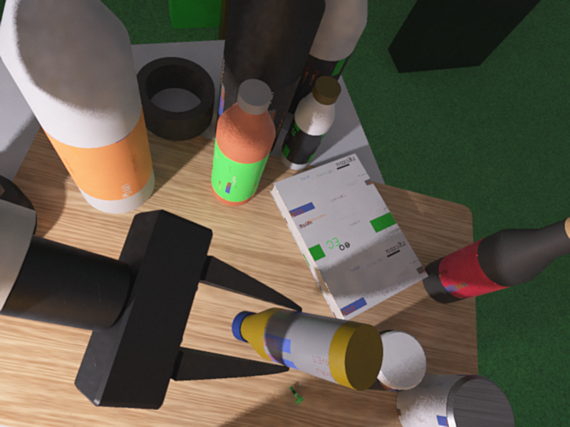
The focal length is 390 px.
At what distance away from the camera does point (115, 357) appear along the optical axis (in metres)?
0.22

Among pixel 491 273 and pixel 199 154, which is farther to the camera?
pixel 199 154

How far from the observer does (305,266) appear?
20.14 inches

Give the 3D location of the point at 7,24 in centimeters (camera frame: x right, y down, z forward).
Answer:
(-18.0, -12.3, 25.5)

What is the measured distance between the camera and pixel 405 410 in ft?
1.46

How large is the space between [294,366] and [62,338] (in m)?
0.27

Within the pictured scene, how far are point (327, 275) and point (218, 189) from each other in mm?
173

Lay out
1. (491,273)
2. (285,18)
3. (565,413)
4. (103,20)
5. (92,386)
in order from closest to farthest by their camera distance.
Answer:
1. (92,386)
2. (103,20)
3. (285,18)
4. (491,273)
5. (565,413)

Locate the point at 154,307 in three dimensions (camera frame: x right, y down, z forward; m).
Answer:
(-0.080, 0.057, 0.240)

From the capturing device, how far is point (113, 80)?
0.954 feet

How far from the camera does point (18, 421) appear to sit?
1.267 feet

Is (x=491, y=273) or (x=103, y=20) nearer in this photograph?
(x=103, y=20)

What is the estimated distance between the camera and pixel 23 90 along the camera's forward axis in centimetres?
28.9

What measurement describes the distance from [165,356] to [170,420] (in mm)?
221

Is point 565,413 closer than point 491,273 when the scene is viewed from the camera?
No

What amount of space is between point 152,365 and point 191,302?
43 mm

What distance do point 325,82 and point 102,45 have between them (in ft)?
0.79

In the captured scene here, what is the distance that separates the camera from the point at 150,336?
9.34 inches

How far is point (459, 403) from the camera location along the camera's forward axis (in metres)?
0.38

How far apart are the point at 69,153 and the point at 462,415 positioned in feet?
1.44

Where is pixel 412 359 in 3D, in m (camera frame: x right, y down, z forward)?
(0.129, 0.147, 0.395)

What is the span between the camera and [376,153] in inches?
69.87

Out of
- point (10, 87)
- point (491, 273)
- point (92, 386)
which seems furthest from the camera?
point (10, 87)
